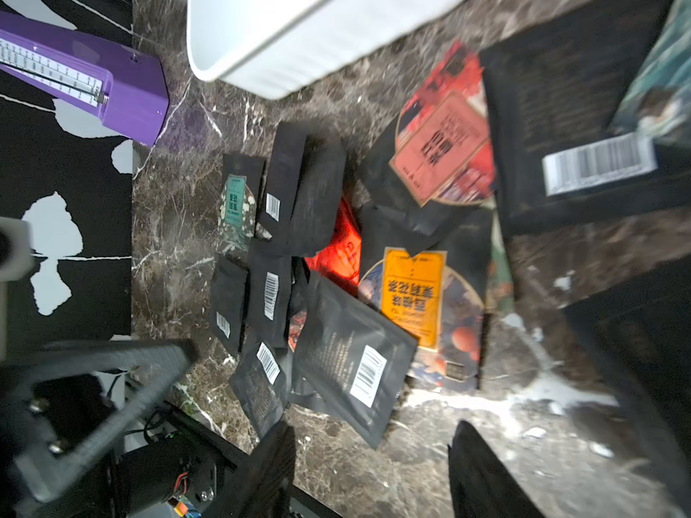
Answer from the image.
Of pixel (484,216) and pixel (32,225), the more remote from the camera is pixel (32,225).
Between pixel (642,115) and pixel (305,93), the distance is 221 mm.
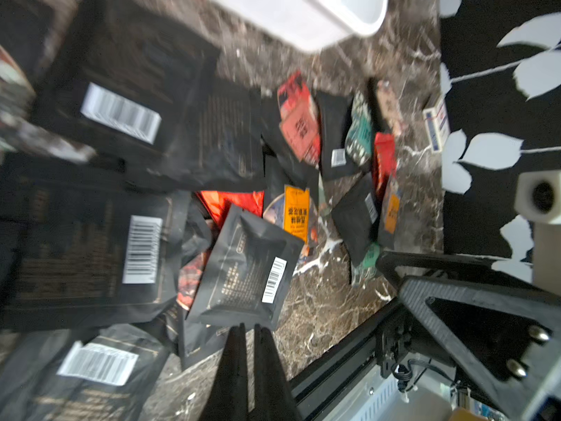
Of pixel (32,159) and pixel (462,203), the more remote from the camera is pixel (462,203).
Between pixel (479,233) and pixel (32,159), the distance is 763 mm.
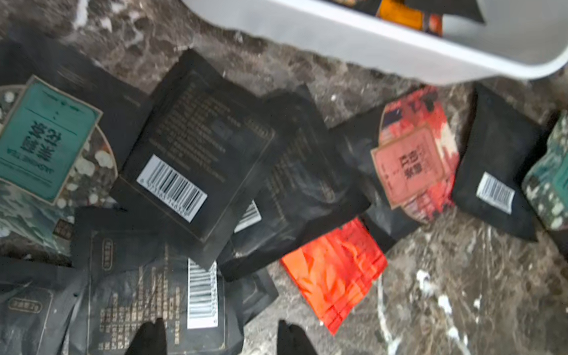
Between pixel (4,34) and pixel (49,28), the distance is 21 mm.
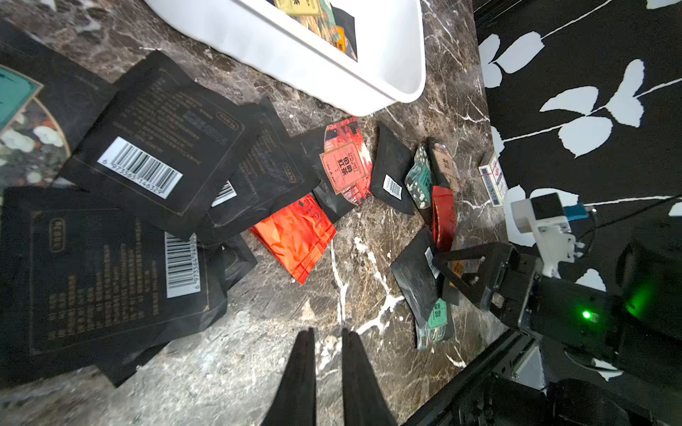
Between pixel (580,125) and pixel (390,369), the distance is 615 mm.
